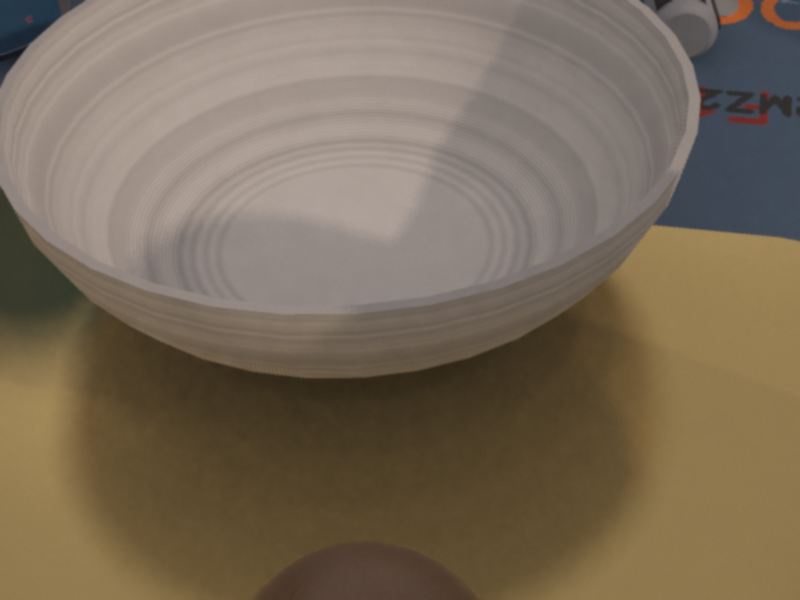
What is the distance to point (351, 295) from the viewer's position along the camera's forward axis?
416 mm

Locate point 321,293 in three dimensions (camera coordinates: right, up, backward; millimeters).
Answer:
(-22, 2, -417)

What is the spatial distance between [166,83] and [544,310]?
169mm

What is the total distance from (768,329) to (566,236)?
6.2 centimetres

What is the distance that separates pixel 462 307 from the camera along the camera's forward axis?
1.090 ft

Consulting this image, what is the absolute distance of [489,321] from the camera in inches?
13.39

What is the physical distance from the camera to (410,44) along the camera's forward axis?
478 millimetres

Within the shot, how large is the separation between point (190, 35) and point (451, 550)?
20.1 cm

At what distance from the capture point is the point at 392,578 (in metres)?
0.27

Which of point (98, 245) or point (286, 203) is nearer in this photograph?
point (98, 245)

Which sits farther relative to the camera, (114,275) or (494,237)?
(494,237)

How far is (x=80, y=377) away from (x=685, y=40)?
0.24m

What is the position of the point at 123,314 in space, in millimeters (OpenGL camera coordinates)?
(-67, -4, -354)

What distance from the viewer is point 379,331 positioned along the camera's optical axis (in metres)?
0.33

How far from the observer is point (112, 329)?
16.33 inches

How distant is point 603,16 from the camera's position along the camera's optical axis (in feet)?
1.45

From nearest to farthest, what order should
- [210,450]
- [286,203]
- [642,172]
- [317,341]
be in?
[317,341]
[210,450]
[642,172]
[286,203]
